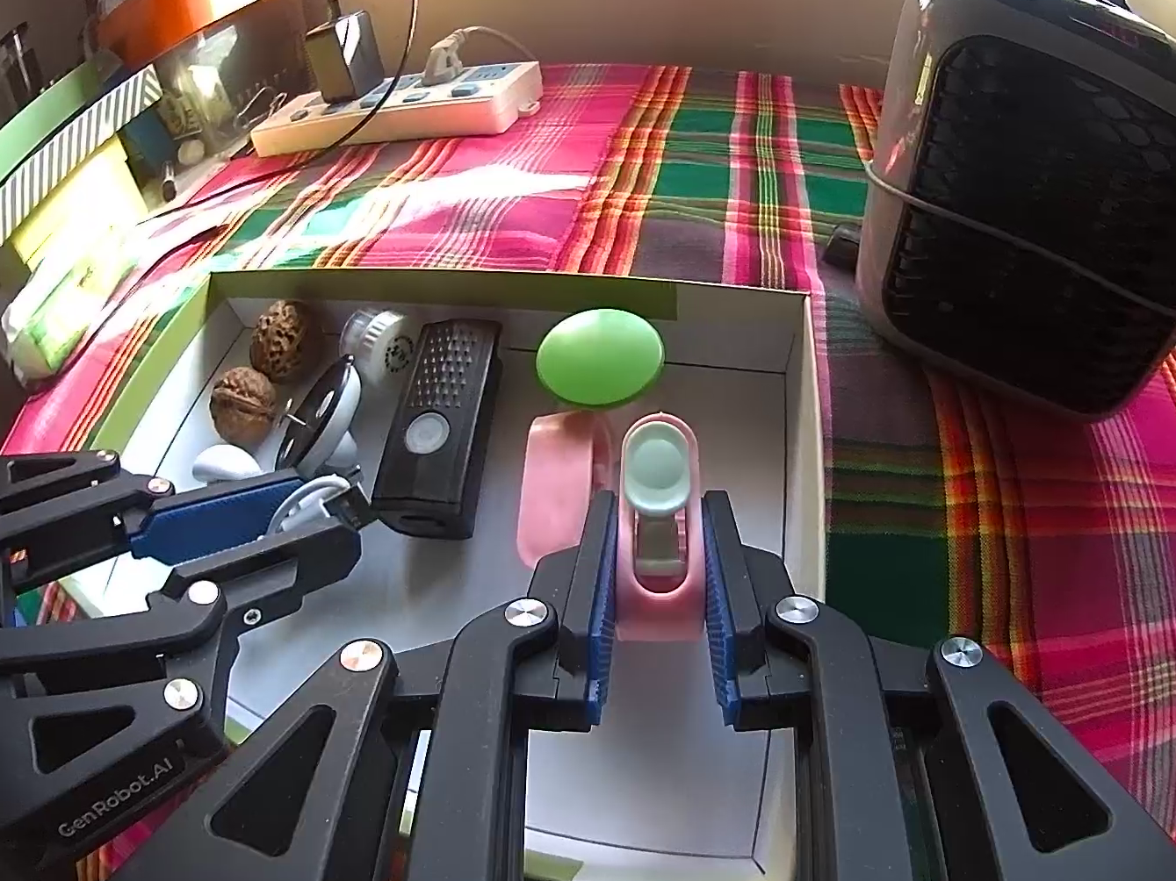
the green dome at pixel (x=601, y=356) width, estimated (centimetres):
3.3
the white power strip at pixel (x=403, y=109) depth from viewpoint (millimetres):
298
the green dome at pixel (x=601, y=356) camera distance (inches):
5.3
